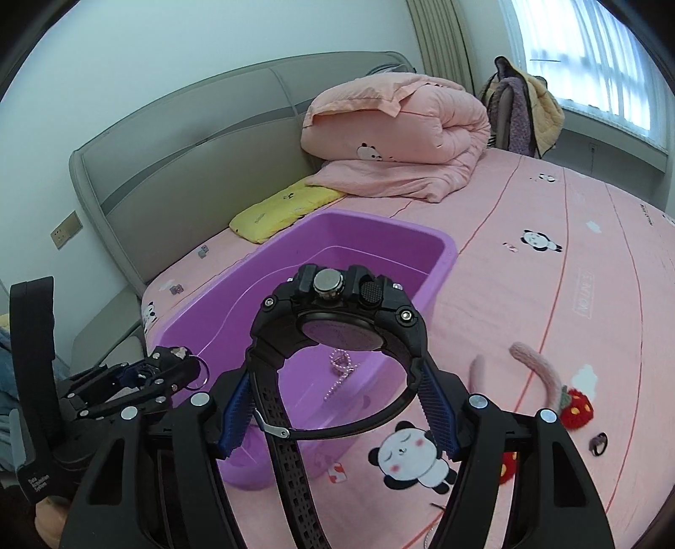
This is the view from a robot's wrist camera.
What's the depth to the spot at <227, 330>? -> 359 mm.
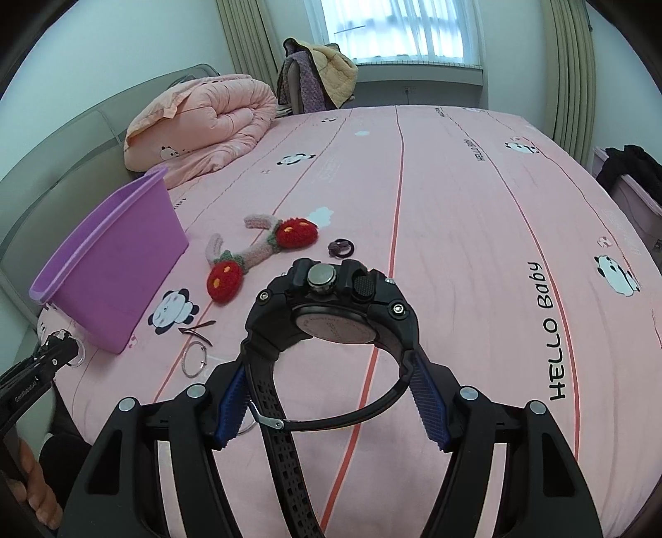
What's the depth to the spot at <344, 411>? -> 222 mm.
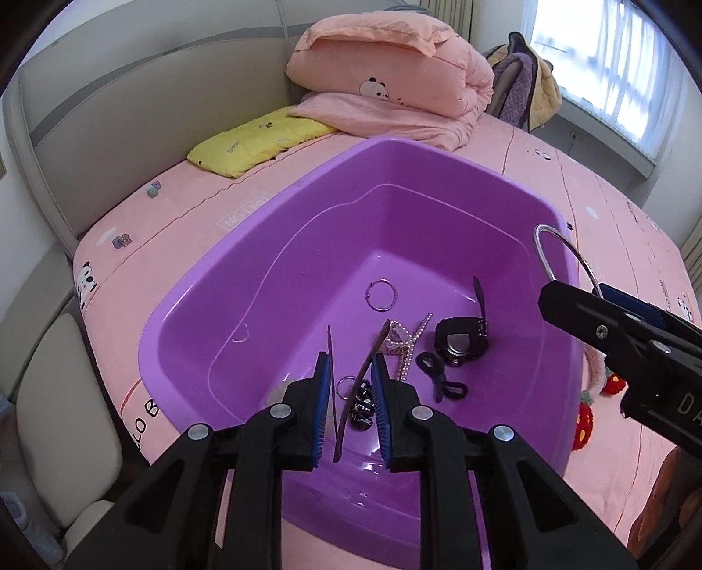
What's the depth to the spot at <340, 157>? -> 249 mm.
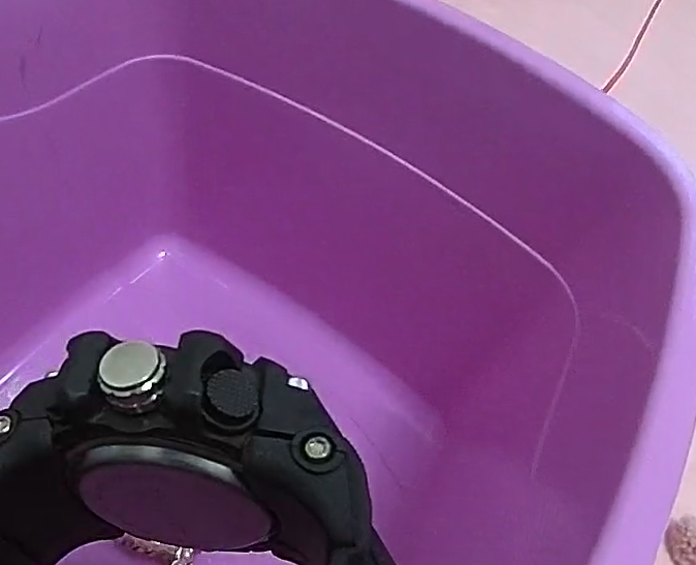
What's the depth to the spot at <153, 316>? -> 324 mm.
